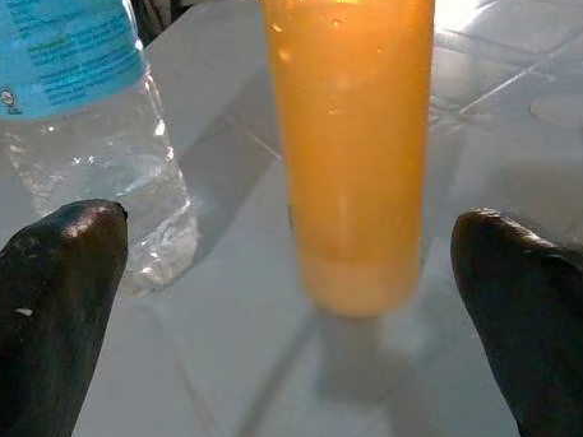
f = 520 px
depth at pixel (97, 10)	6 inches.
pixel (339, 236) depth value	7 inches.
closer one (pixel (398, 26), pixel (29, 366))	Pixel (29, 366).
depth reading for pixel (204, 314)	9 inches.
